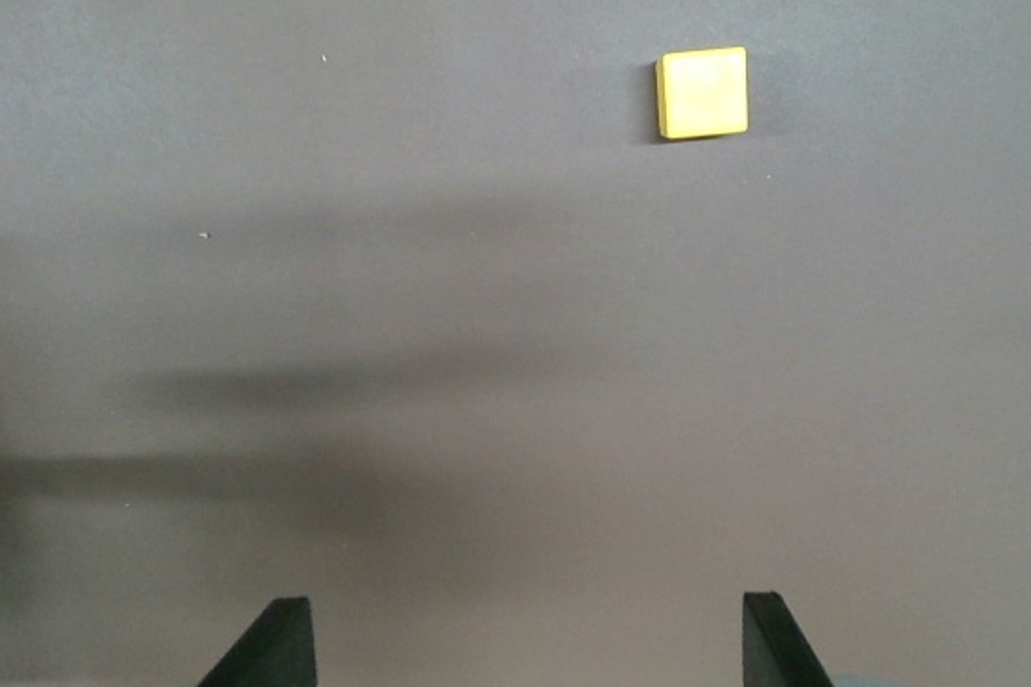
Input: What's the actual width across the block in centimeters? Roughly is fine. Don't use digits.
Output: Six centimetres.
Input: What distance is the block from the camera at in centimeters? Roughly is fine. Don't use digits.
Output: Forty-five centimetres.
